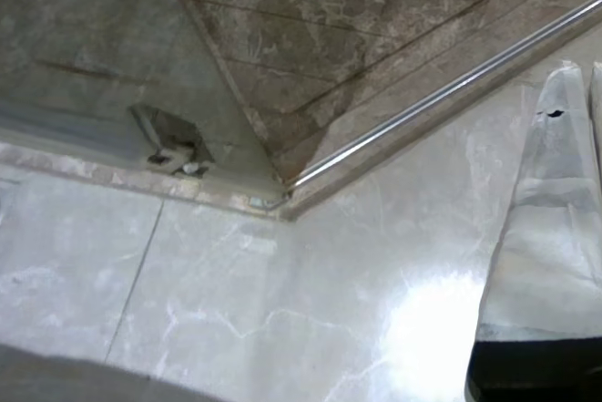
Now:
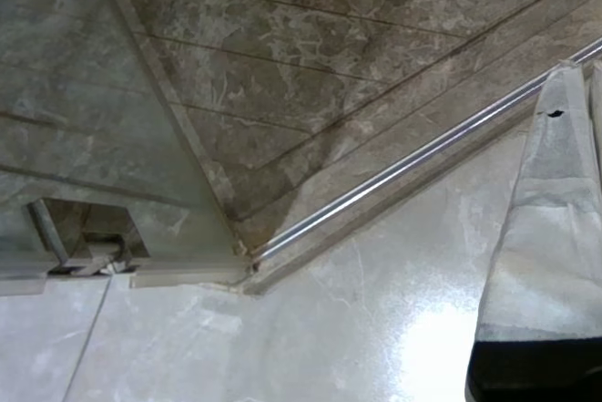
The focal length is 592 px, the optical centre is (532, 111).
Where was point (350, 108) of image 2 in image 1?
[370, 60]
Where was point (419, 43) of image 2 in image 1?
[430, 5]
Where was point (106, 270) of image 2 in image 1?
[184, 168]
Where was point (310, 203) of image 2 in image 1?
[336, 141]
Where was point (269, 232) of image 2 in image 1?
[301, 165]
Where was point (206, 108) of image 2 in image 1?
[243, 60]
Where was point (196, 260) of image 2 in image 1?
[246, 177]
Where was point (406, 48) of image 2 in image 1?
[419, 9]
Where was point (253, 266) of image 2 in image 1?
[288, 193]
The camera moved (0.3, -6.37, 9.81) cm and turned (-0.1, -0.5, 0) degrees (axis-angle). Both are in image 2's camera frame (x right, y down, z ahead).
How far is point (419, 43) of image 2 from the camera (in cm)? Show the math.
Match in image 1: (430, 5)
Lens distortion: small
With the camera's turn undone = (430, 5) rotated by (0.1, 0.5, 0) degrees = (435, 4)
Shift in y = 4 - 43 = -39 px
Pixels from centre = 4 - 111 = -107 px
Depth = (focal length * move down - pixels from centre * move ahead) / shift = (592 * (-6.37) - (-107) * 9.81) / (-39) = (-3771.04 - (-1049.67)) / (-39) = -2721.37 / (-39) = 69.8 cm
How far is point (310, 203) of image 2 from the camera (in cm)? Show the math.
Match in image 1: (336, 141)
Lens distortion: small
With the camera's turn undone = (336, 141) rotated by (0.1, 0.5, 0) degrees = (342, 140)
Shift in y = 140 - 203 = -63 px
Pixels from centre = 140 - 111 = 29 px
Depth = (focal length * move down - pixels from centre * move ahead) / shift = (592 * (-6.37) - 29 * 9.81) / (-63) = (-3771.04 - 284.49) / (-63) = -4055.53 / (-63) = 64.4 cm
